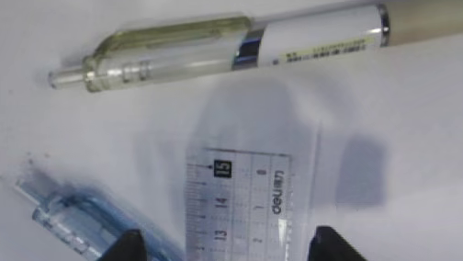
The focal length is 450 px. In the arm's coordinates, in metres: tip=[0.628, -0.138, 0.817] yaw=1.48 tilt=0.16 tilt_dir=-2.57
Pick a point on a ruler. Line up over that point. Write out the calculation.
Ruler: pixel (238, 190)
Where the gripper would land: (226, 223)
Offset right in the image ≈ 0.003 m
Offset up in the image ≈ 0.010 m
Image right, in the arm's axes = (cos(yaw), sin(yaw)) = (cos(1.48), sin(1.48)) = (0.091, 0.996)
Image up, in the arm's axes = (-sin(yaw), cos(yaw)) = (-0.996, 0.091)
Move = offset right · image right + offset up · image up = 0.003 · (0.091, 0.996) + 0.010 · (-0.996, 0.091) = (-0.010, 0.004) m
New position = tip + move = (0.628, -0.138) + (-0.010, 0.004) = (0.618, -0.134) m
Length of the move = √((-0.010)² + 0.004²) = 0.011 m
Lined up before the move (within 0.02 m)? 0.011 < 0.02, so yes
